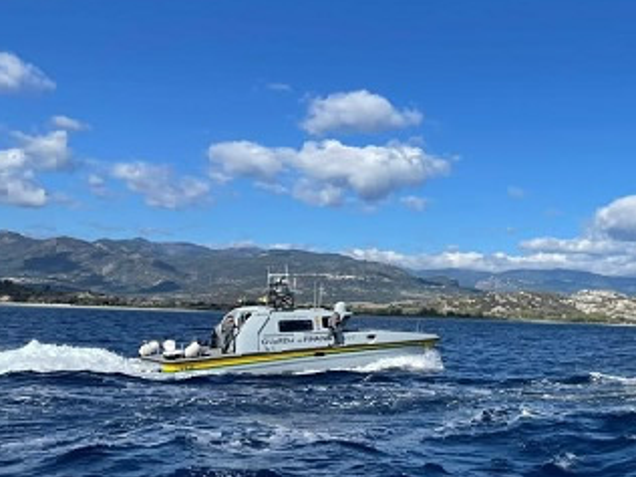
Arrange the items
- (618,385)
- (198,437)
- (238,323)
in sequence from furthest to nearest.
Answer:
1. (238,323)
2. (618,385)
3. (198,437)

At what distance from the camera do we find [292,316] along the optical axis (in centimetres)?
6126

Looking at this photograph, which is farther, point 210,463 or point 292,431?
point 292,431

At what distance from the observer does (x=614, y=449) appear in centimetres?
3065

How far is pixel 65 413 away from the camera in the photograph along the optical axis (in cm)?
4127

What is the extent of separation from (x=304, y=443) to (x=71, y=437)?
948cm

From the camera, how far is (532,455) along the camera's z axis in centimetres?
2987

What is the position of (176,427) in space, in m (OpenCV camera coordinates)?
(-5.97, 8.27, 36.32)

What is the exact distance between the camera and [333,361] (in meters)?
61.0

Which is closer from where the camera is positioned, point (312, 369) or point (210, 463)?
point (210, 463)

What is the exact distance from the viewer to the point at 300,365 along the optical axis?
59.6 m

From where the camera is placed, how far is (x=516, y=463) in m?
28.6

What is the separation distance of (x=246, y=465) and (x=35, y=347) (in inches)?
1805

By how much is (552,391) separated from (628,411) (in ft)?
30.6

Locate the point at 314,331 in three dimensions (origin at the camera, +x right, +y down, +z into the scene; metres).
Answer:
(-0.08, 7.12, 61.45)

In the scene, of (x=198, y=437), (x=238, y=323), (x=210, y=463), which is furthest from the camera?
(x=238, y=323)

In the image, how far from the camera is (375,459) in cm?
2934

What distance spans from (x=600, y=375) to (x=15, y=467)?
4152 centimetres

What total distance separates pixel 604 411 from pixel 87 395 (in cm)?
2886

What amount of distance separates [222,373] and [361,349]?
1052 centimetres

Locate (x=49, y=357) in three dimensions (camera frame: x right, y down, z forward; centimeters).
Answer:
(-1967, 896, 6450)

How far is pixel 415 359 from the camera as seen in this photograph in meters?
63.1

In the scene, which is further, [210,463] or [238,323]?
[238,323]
